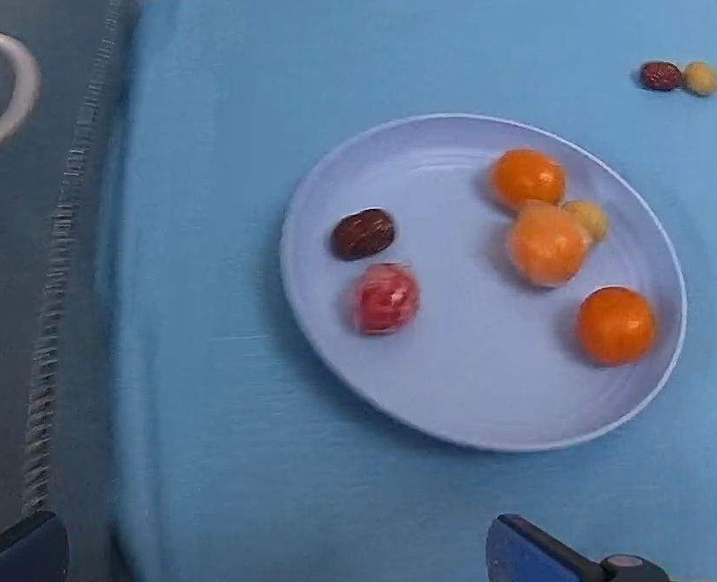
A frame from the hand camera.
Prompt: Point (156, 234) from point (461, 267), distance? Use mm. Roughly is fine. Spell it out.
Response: one hundred fifty-seven millimetres

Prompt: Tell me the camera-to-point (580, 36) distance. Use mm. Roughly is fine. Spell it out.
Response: four hundred fifty-nine millimetres

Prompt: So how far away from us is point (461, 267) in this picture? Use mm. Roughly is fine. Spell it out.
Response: three hundred twenty millimetres

